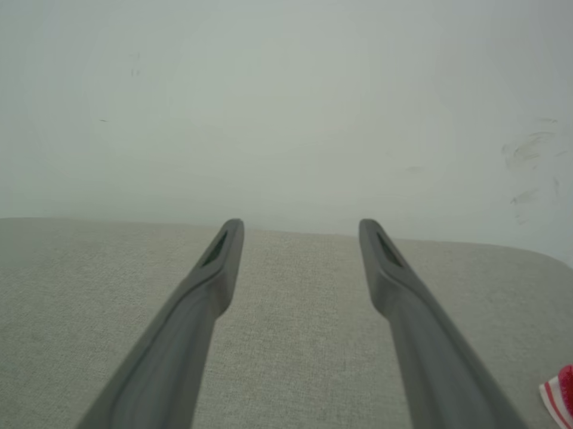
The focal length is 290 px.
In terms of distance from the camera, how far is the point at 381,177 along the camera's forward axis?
0.56 m

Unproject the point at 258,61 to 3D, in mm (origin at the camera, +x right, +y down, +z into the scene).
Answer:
(-51, -275, 518)

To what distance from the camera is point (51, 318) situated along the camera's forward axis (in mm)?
302

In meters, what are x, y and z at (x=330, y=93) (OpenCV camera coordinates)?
(0.078, -0.217, 0.517)

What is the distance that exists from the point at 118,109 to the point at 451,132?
2.144 ft

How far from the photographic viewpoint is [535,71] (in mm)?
439

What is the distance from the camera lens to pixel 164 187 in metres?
0.66

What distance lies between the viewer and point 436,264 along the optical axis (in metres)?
0.37

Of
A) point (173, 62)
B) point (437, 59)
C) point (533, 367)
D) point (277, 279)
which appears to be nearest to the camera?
point (533, 367)

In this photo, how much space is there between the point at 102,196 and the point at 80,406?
595mm

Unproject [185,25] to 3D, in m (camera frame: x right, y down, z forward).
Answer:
(-0.179, -0.338, 0.517)

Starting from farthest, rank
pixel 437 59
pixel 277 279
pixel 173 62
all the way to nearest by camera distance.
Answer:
pixel 173 62
pixel 437 59
pixel 277 279

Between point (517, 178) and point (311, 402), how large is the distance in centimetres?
54.2

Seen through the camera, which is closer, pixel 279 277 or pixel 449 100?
pixel 279 277

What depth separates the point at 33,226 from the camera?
0.53m

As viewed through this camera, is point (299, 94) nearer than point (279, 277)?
No

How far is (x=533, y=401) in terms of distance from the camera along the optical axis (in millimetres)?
209

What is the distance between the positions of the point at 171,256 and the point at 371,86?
0.43 meters

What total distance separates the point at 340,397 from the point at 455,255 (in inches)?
10.83

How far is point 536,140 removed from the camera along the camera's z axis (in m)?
0.48

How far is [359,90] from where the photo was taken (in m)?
0.51

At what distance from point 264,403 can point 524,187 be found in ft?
1.90

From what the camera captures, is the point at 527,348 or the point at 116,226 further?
the point at 116,226
